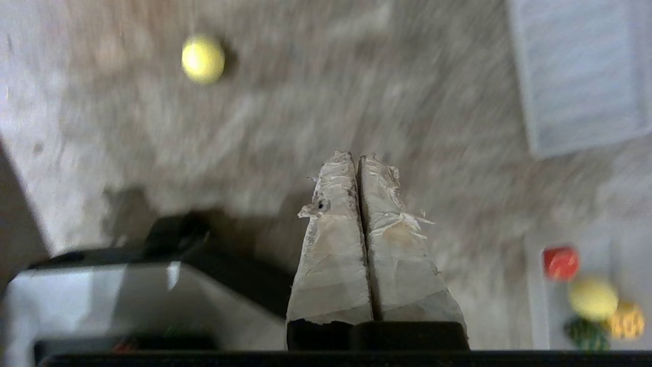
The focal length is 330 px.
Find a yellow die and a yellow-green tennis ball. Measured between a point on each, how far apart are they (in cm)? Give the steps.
Yellow die: pixel (625, 324), depth ≈ 54.2 cm
Yellow-green tennis ball: pixel (202, 57), depth ≈ 51.9 cm
Difference in the image plane ≈ 82.2 cm
Depth difference = 54.2 - 51.9 = 2.3 cm
Straight-line distance = sqrt(difference in the image plane^2 + depth difference^2) = sqrt(82.2^2 + 2.3^2) = 82.2 cm
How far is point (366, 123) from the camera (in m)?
0.569
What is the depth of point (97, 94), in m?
0.611
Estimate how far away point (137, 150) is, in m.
0.627
